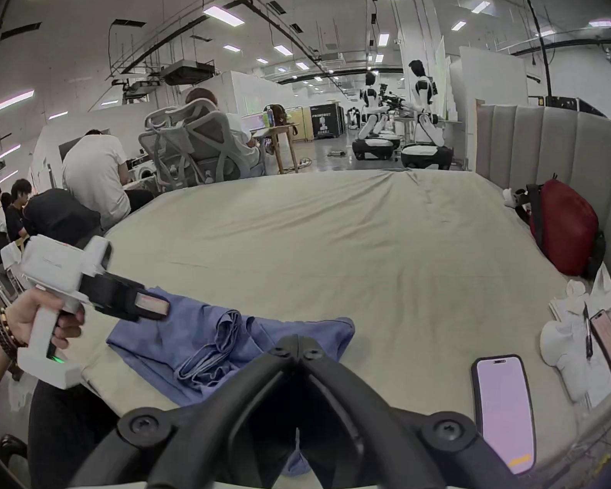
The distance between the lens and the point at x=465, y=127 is 7.0 feet.
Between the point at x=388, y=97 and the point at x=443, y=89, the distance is 4.1 feet.
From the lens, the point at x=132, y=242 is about 2.2 feet away.
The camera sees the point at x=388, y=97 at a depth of 7.2 feet.
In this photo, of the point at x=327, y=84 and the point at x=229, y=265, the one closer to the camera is the point at x=229, y=265.
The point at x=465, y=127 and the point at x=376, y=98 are 4.8 feet apart.
